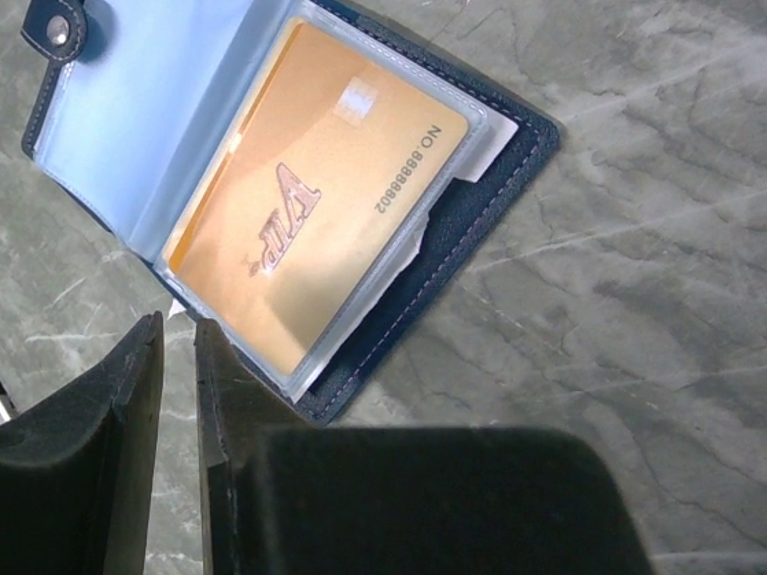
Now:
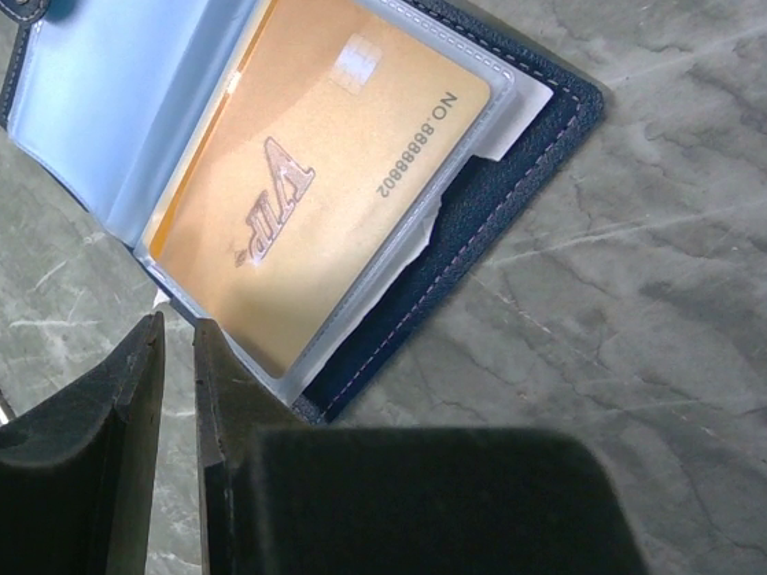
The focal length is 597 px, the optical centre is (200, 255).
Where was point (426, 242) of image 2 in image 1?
[416, 251]
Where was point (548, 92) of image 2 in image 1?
[514, 126]
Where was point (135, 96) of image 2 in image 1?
[159, 128]
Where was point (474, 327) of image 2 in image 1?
[458, 325]
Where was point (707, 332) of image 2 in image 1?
[648, 322]
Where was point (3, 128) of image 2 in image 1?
[28, 156]
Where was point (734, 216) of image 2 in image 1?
[663, 225]
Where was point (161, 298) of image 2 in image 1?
[176, 309]
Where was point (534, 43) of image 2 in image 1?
[502, 87]
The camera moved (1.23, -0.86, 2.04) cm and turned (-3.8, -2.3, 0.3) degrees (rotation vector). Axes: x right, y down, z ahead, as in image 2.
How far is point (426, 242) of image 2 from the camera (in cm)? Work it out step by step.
Match in image 1: (416, 251)
Lens distortion: small
Without the rotation = (416, 251) rotated by (3.8, 2.3, -0.3) degrees = (444, 210)
Disparity in y = 210 − 242 = -32 px
Pixels from centre = 210 − 255 = -45 px
Depth = (focal length × move down − pixels from centre × move ahead) ÷ disparity = (597 × (-0.86) − (-45) × 2.04) ÷ (-32) = (-513.42 − (-91.8)) ÷ (-32) = -421.62 ÷ (-32) = 13.2 cm
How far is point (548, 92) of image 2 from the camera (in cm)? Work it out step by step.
Match in image 1: (514, 126)
Lens distortion: small
Without the rotation = (514, 126) rotated by (3.8, 2.3, -0.3) degrees = (550, 79)
Disparity in y = 79 − 92 = -13 px
Pixels from centre = 79 − 255 = -176 px
Depth = (focal length × move down − pixels from centre × move ahead) ÷ disparity = (597 × (-0.86) − (-176) × 2.04) ÷ (-13) = (-513.42 − (-359.04)) ÷ (-13) = -154.38 ÷ (-13) = 11.9 cm
